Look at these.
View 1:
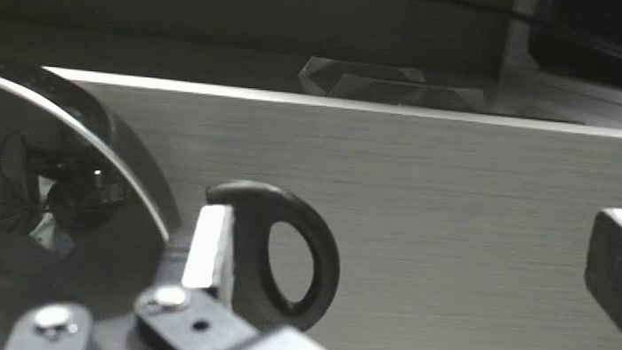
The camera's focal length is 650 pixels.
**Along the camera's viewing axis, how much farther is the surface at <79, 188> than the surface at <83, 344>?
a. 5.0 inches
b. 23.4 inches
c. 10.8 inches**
c

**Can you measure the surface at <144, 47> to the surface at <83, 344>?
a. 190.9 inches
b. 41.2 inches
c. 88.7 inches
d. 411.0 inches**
b

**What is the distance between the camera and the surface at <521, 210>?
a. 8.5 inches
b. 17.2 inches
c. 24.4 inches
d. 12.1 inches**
b

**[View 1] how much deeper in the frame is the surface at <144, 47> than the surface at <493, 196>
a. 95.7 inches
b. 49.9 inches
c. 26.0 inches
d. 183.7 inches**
c

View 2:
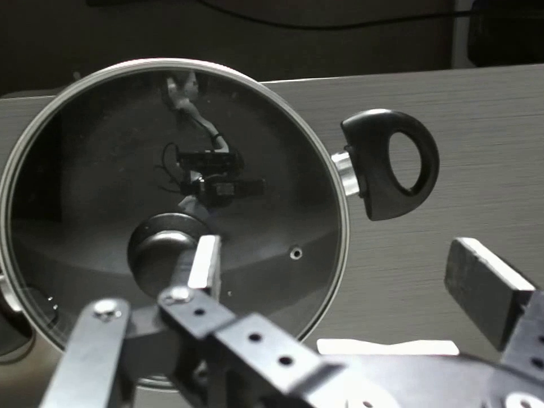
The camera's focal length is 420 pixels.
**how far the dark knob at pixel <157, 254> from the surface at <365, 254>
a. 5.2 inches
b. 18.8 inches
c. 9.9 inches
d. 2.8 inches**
c

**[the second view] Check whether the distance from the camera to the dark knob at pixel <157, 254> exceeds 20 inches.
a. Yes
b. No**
b

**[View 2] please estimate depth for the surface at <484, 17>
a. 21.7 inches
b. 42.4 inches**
b

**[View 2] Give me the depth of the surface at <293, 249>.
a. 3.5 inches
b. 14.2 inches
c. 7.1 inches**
b

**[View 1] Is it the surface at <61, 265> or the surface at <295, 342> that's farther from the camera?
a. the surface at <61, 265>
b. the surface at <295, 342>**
a

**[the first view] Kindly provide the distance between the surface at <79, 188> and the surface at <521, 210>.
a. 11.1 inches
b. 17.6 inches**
a

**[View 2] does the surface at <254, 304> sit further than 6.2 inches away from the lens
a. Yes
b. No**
a

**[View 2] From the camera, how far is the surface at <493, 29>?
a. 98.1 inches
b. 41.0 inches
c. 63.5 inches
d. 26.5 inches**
b

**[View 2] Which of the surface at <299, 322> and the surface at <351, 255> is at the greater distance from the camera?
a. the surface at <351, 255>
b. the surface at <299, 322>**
a

